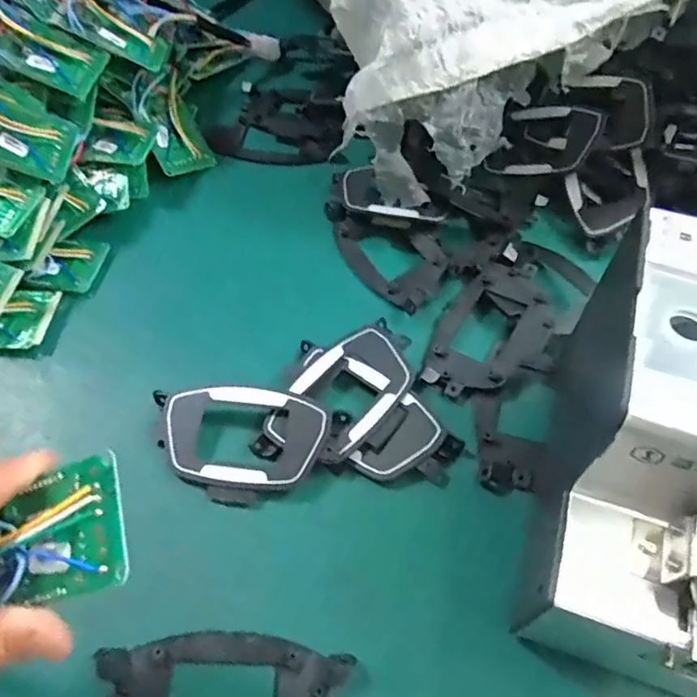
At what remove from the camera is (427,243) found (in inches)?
17.84

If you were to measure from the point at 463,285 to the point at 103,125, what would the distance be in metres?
0.330

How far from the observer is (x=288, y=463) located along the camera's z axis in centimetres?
35.1

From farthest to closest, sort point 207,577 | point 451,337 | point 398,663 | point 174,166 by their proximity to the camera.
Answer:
point 174,166 > point 451,337 > point 207,577 > point 398,663

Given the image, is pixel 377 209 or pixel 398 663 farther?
pixel 377 209

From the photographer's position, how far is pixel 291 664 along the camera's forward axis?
0.297 meters

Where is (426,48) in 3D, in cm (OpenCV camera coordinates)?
(5.1, -19.6, 38.6)

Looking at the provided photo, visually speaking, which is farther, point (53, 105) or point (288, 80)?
point (288, 80)

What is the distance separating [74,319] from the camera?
420 mm

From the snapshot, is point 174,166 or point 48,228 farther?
point 174,166

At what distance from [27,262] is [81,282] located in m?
0.037

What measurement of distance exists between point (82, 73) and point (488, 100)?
0.303 metres

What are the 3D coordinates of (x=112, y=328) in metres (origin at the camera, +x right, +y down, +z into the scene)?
(-0.163, -0.014, 0.409)

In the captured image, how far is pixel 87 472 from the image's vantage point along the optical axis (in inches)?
8.82

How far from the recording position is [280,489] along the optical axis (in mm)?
348

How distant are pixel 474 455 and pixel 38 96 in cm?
41.5

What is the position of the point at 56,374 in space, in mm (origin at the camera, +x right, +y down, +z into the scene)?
(-194, 17, 393)

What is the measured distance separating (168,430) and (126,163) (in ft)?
0.748

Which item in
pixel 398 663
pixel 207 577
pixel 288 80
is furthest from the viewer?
pixel 288 80

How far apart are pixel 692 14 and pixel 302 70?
341 millimetres

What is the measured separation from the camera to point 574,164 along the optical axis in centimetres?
47.0

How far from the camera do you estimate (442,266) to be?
438 mm

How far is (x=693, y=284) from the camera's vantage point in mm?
255
